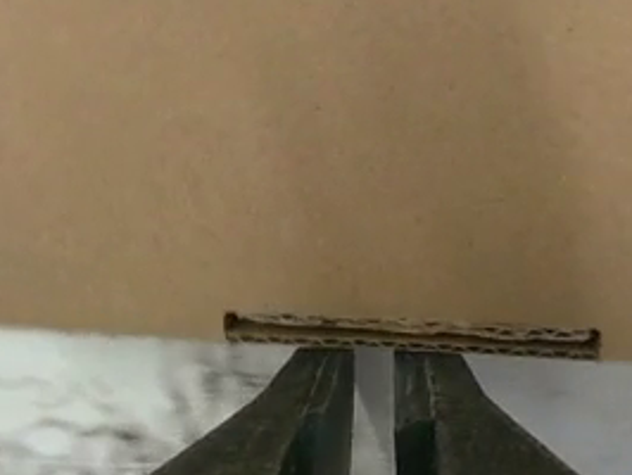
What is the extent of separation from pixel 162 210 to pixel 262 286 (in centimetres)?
1.6

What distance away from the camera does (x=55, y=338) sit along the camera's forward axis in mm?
168

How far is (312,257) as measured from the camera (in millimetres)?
122

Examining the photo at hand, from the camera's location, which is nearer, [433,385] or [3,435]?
[433,385]

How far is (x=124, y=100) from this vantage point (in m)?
0.122

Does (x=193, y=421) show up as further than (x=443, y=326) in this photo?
Yes

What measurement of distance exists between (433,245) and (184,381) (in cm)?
6.5

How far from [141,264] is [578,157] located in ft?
0.191

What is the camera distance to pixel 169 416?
0.553ft

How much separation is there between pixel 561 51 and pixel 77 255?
0.224ft

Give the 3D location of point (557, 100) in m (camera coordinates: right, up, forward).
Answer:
(0.030, 0.017, 0.113)

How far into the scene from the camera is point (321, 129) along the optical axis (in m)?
0.118

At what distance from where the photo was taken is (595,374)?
0.506 feet

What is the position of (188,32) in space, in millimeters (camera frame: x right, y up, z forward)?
(-16, 26, 118)

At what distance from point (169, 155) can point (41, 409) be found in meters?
0.071

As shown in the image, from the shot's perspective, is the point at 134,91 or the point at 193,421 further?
the point at 193,421

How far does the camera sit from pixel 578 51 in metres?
0.111

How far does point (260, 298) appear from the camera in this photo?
124 mm

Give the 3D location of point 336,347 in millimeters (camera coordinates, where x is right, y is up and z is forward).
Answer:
(3, -15, 129)

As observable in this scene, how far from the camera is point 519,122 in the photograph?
0.375 ft

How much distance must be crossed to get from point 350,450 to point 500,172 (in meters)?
0.061
